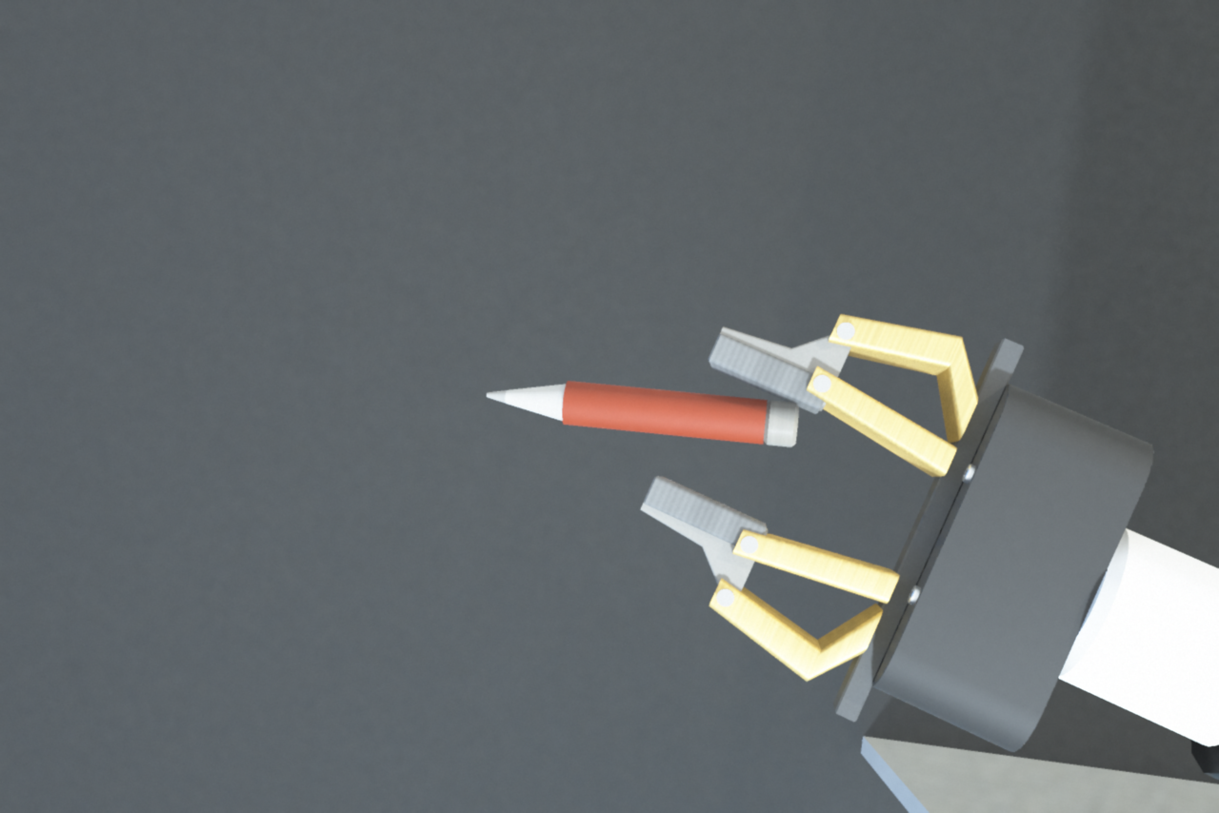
the marker seen at (661, 411) depth value:
32.9 centimetres
pixel (1059, 696) observed depth:
144.1 centimetres
farther one between pixel (1149, 645) and pixel (488, 664):
pixel (488, 664)
pixel (732, 529) observed depth:
31.9 centimetres
est. distance the marker seen at (661, 411) to pixel (1059, 696):
127.2 centimetres
